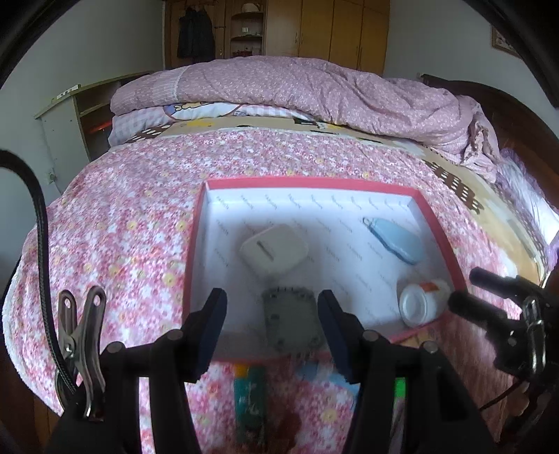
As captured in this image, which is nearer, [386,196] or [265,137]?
[386,196]

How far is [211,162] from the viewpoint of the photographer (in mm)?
322

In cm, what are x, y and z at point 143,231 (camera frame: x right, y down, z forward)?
(-14.2, -0.8, 20.9)

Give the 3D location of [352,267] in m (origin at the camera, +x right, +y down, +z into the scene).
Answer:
(0.082, 0.029, 0.202)

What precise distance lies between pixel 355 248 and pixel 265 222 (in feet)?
0.330

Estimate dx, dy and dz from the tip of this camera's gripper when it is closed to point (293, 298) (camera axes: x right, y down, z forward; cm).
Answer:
(2.0, 1.5, 4.0)

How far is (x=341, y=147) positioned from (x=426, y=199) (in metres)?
0.256

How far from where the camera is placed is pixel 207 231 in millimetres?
213

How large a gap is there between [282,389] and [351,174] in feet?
1.090

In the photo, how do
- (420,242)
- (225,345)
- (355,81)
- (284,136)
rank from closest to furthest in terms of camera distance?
(225,345)
(420,242)
(284,136)
(355,81)

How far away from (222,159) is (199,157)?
0.046 meters

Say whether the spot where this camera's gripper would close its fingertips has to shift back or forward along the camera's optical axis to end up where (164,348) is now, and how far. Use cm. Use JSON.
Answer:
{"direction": "back", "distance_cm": 6.6}

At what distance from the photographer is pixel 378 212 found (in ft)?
0.821

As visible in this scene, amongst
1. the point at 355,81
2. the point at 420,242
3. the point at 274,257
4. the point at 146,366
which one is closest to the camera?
the point at 146,366

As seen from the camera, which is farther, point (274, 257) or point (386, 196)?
point (386, 196)

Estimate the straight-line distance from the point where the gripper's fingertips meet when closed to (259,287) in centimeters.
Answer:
5.4

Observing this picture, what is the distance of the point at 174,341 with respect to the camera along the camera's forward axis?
69 mm

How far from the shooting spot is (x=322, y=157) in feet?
1.223

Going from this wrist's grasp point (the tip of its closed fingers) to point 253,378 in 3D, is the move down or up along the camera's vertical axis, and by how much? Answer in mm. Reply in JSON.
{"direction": "down", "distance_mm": 68}

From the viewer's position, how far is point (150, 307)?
165 mm

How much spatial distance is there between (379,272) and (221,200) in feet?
0.622

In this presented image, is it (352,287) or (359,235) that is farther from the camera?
(359,235)

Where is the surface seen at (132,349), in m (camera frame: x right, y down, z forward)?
(-0.056, 0.045, 0.065)

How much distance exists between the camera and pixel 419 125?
48.2 cm

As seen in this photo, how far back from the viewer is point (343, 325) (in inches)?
3.31

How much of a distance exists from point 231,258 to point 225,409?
13.6cm

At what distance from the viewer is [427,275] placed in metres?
0.201
